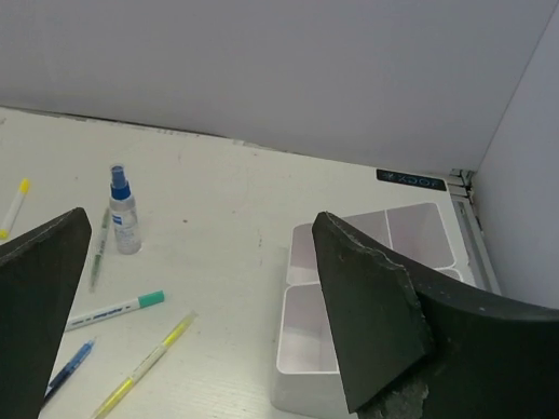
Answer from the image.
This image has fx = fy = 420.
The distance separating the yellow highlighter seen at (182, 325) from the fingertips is 35.6 cm.
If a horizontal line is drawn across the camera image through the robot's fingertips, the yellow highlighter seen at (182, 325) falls below it.
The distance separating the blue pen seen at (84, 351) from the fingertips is 36.3 cm.
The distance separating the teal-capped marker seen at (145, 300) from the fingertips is 37.3 cm.
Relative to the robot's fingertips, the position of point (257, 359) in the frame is lower.
